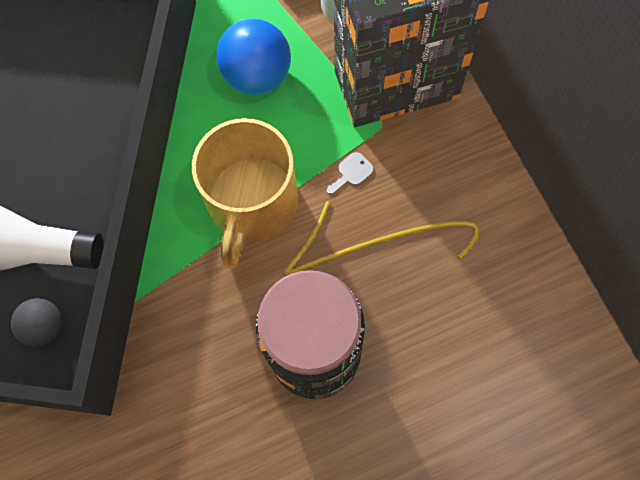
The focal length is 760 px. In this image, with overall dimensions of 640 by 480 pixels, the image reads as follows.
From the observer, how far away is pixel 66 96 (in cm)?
71.6

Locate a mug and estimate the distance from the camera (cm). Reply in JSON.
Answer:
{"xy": [245, 180], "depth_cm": 68.4}

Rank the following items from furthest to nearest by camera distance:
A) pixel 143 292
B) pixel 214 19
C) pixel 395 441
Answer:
pixel 214 19
pixel 143 292
pixel 395 441

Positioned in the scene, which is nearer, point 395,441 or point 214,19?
point 395,441

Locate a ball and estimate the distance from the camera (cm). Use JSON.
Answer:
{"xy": [253, 56], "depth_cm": 65.7}

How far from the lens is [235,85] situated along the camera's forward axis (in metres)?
0.679

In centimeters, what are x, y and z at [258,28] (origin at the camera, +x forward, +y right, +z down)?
(66.2, -5.3, -18.4)

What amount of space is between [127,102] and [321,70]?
18.4cm

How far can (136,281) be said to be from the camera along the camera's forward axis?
65.5cm

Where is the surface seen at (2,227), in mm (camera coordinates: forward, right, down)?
(621, -259, -10)

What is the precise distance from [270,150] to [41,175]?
0.697ft

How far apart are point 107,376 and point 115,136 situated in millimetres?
226

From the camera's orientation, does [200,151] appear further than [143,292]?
No

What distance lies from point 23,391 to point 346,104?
1.209ft

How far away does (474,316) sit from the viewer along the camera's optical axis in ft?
2.118

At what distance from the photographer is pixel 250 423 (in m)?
0.622

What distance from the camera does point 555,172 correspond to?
103.9cm

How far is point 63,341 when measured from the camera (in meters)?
0.643

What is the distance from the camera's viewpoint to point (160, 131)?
0.676m
